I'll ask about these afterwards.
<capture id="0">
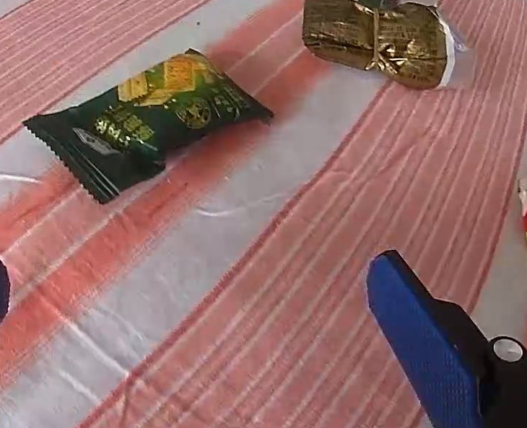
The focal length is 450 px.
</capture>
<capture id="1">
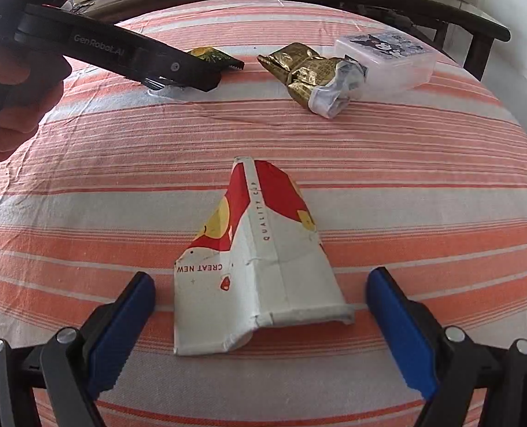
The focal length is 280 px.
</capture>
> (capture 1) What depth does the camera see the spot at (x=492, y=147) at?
about 16.7 centimetres
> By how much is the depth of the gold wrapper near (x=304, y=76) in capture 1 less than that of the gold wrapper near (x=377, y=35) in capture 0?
2.6 centimetres
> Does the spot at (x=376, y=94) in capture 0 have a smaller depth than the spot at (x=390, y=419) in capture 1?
no
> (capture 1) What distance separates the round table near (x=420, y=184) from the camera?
about 14.6 centimetres
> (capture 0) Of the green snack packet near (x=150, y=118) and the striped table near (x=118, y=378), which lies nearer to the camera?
the striped table
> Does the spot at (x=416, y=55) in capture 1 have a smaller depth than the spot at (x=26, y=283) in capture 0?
no
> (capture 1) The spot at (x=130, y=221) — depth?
about 13.4 centimetres
